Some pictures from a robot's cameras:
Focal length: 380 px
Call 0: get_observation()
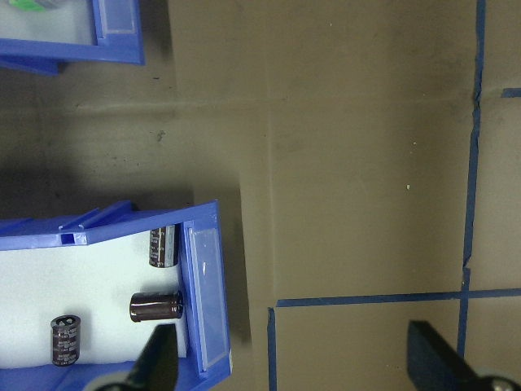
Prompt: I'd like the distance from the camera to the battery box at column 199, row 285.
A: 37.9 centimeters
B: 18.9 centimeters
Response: A

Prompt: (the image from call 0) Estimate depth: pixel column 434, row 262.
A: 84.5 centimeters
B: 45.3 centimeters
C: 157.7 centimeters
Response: B

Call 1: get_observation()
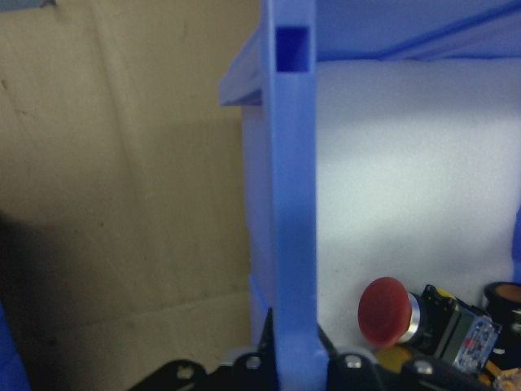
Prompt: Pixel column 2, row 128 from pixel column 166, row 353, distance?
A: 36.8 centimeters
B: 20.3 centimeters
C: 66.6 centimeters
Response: B

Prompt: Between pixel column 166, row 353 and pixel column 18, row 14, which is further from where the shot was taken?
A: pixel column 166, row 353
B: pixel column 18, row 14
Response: A

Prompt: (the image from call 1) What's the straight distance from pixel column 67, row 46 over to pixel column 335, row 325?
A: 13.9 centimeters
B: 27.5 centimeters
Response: B

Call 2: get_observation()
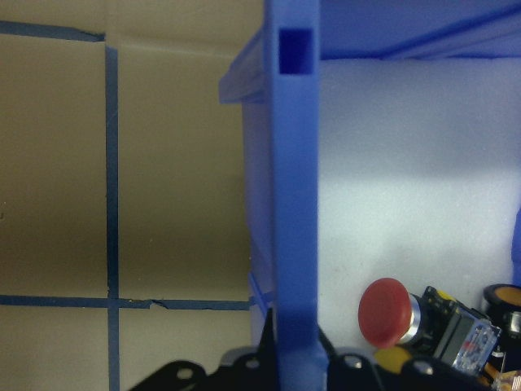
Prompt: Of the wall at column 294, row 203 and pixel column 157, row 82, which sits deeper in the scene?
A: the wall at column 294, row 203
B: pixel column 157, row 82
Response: B

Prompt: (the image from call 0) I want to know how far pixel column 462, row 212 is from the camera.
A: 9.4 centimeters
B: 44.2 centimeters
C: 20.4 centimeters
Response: B

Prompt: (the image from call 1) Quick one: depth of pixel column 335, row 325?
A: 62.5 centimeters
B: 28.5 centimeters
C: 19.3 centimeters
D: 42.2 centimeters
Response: B

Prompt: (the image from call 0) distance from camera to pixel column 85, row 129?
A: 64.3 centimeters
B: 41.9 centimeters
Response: B

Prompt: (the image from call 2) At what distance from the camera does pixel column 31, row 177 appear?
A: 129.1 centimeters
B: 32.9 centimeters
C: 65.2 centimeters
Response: B

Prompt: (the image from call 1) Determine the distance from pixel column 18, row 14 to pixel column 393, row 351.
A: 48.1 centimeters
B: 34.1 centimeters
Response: B

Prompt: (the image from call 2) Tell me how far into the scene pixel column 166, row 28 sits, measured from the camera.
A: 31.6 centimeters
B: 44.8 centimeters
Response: A

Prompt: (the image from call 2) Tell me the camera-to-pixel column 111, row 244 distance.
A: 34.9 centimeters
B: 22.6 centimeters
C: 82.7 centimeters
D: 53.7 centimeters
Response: A

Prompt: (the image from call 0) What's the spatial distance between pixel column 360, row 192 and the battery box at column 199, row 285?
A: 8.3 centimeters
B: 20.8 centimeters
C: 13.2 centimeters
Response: B

